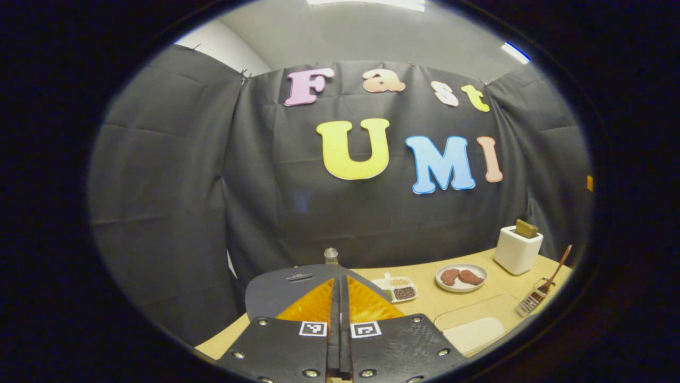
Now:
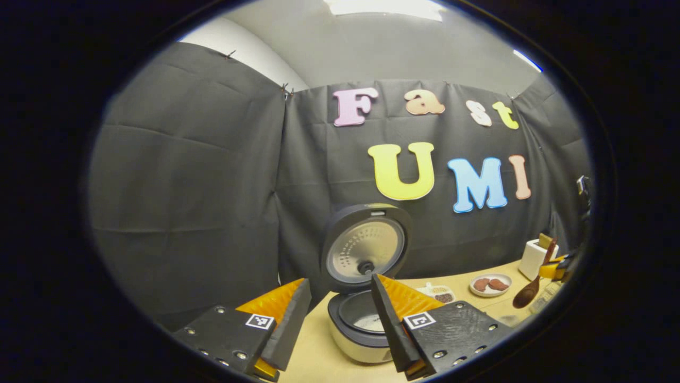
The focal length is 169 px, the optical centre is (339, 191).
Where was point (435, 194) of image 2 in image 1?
[392, 174]
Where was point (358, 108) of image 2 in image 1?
[311, 88]
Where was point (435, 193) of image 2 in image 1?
[392, 173]
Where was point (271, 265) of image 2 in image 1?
[219, 251]
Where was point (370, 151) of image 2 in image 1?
[318, 128]
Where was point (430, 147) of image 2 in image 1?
[385, 123]
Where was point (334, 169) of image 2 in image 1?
[280, 149]
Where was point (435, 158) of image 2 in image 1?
[391, 135]
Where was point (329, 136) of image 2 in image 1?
[277, 116]
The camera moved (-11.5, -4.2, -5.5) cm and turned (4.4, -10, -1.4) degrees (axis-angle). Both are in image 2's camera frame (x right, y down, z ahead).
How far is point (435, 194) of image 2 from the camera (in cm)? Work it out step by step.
In image 1: (392, 174)
Lens distortion: too large to triangulate
Depth by eye ≈ 70.9 cm
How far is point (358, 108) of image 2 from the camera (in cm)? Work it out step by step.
In image 1: (311, 88)
Lens distortion: too large to triangulate
Depth by eye ≈ 89.5 cm
